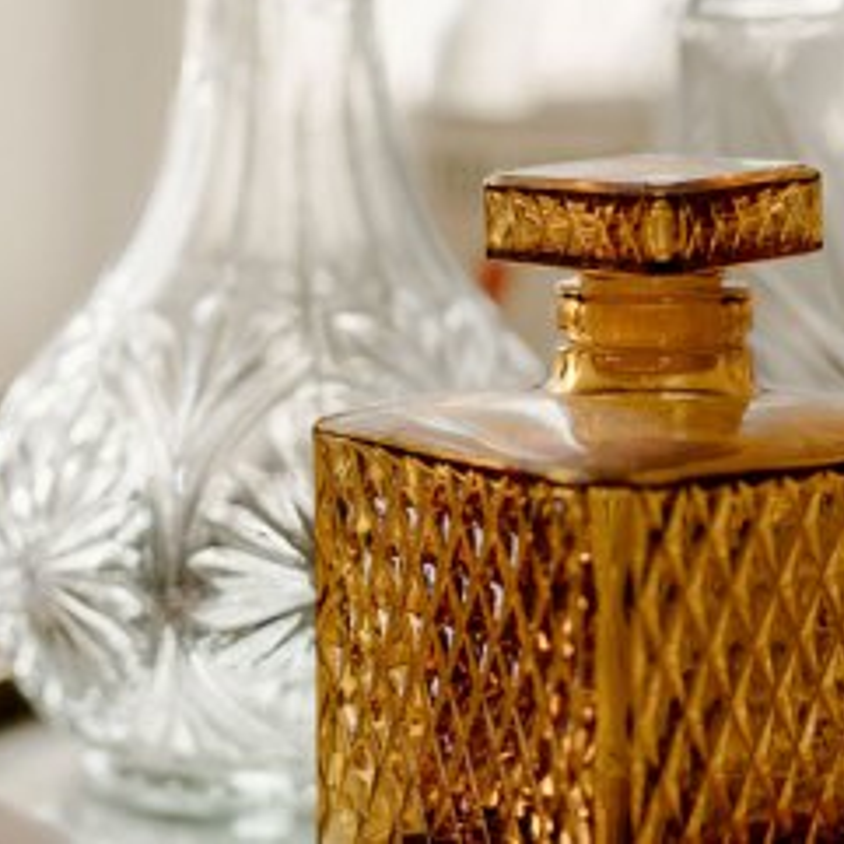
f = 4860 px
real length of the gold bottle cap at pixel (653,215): 60 millimetres
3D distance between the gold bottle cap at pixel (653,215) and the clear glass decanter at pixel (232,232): 230 millimetres
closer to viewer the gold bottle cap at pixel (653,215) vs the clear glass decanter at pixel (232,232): the gold bottle cap
